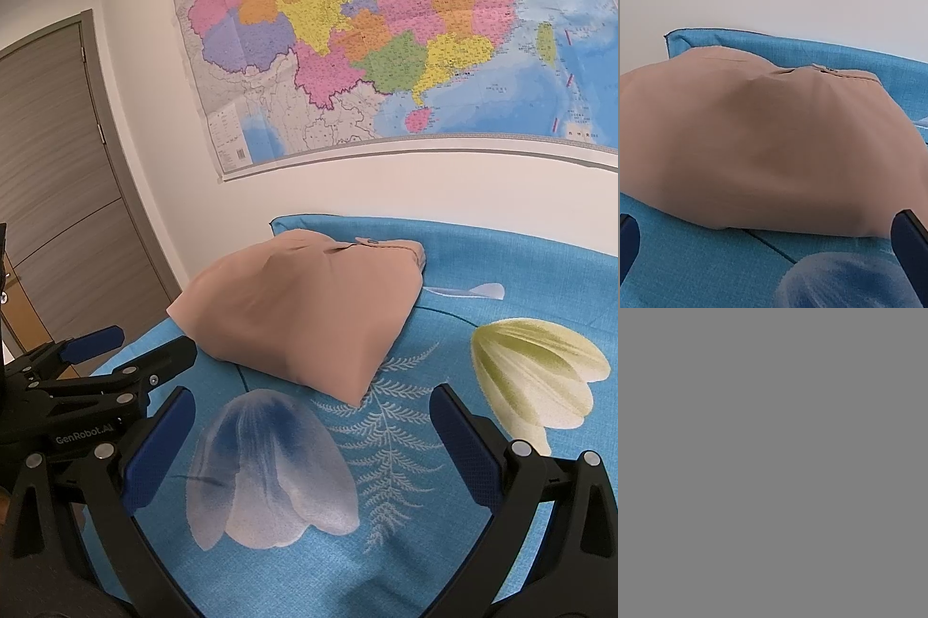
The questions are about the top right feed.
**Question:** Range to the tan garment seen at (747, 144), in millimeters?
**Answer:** 244 mm.

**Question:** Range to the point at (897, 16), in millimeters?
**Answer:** 347 mm.

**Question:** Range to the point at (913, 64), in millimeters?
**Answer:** 367 mm.

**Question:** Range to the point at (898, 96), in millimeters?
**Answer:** 390 mm.

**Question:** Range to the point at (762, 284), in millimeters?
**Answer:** 189 mm.

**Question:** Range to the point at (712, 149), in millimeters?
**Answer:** 240 mm.

